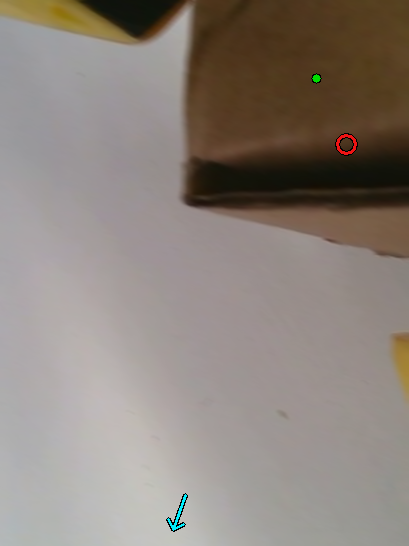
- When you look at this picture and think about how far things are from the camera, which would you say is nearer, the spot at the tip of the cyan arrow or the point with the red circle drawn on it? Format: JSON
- {"result": "point with the red circle drawn on it"}
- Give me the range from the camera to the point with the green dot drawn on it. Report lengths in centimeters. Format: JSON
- {"result_cm": 6.5}
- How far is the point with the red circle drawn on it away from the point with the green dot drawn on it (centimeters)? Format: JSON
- {"result_cm": 0.9}
